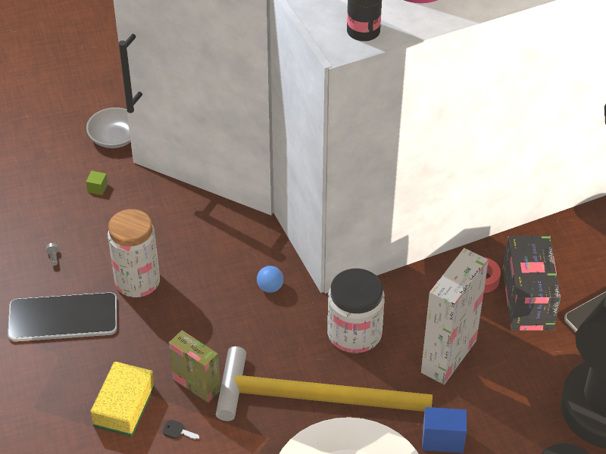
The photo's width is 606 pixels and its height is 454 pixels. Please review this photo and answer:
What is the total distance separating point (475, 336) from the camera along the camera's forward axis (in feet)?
6.87

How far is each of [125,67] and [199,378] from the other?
0.48 metres

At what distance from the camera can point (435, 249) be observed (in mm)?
2210

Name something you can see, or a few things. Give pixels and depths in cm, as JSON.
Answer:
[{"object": "bowl", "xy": [109, 128], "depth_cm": 239.7}, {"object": "hammer", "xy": [304, 390], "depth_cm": 202.4}]

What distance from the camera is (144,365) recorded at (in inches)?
81.97

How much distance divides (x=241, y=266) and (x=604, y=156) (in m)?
0.58

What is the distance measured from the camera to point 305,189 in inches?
81.74

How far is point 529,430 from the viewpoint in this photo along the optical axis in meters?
2.01

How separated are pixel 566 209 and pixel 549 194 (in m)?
0.06

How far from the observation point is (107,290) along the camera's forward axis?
2.17m

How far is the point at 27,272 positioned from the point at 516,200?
2.462 ft

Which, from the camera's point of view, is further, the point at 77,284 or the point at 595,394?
the point at 77,284

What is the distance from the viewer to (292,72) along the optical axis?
1961 millimetres

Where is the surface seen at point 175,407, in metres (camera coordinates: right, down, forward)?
(-0.179, 0.253, 2.033)

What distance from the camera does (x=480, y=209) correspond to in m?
2.19

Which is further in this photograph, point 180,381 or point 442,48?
point 180,381

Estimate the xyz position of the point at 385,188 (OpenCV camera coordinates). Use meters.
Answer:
(0.117, -0.054, 2.054)

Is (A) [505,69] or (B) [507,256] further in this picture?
(B) [507,256]
